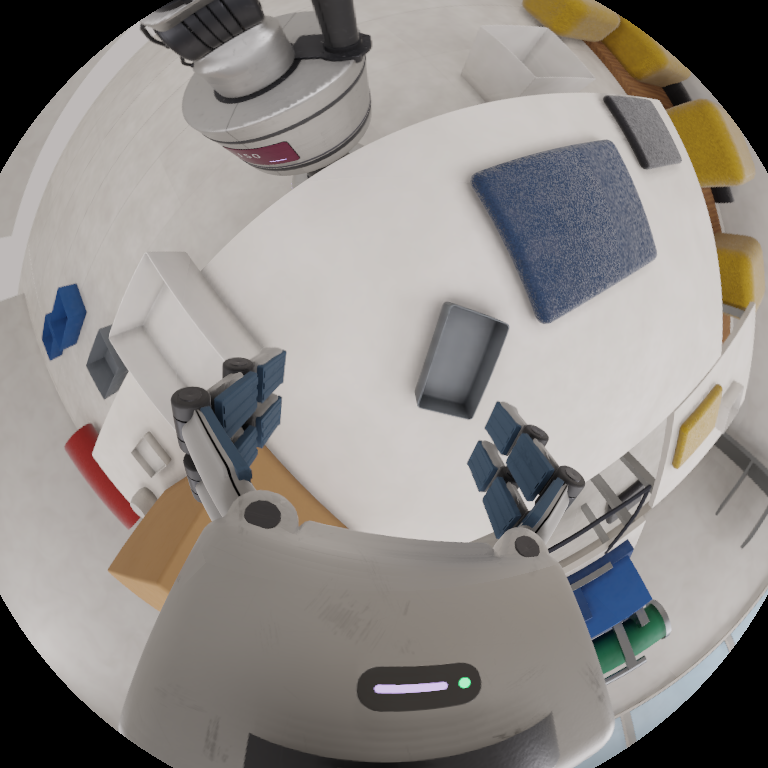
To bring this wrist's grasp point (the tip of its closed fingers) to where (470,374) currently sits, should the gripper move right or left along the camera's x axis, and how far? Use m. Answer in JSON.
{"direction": "right", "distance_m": 0.195}

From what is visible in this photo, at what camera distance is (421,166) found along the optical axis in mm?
406

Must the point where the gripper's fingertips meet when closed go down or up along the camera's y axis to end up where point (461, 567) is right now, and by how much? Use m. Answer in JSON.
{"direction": "down", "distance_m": 0.020}

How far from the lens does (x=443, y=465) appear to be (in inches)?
26.96

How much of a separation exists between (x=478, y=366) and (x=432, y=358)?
13.9 centimetres

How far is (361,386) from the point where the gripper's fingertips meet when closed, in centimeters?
45.3

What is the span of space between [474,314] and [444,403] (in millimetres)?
209

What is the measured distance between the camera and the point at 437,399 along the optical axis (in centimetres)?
59.9

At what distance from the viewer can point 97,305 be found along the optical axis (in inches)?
50.00

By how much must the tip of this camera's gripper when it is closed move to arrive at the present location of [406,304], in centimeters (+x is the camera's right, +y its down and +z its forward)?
(4.5, -18.0, 37.6)

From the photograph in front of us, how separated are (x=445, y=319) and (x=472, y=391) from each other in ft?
0.640

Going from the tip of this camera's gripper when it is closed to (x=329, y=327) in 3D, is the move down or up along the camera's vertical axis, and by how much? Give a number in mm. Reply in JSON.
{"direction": "up", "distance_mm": 137}

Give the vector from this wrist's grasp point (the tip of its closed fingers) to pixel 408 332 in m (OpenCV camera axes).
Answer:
(0.051, -0.125, 0.399)

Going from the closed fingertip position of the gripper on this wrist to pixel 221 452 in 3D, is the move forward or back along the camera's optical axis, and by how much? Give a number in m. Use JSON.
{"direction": "back", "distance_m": 0.090}

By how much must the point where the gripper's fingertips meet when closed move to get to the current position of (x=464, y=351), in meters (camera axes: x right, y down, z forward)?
(0.175, -0.088, 0.409)

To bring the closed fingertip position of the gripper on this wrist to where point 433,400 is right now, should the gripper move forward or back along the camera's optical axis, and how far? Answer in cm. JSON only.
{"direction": "forward", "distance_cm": 44.0}

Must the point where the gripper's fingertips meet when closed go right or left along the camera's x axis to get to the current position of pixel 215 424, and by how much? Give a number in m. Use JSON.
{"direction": "left", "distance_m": 0.050}

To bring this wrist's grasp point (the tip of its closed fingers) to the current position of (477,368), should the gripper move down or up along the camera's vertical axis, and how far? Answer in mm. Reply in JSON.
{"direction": "up", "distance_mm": 52}

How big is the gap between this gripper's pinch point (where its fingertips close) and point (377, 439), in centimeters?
52.0

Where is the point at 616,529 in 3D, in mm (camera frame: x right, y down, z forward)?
(3261, 2041, 2265)
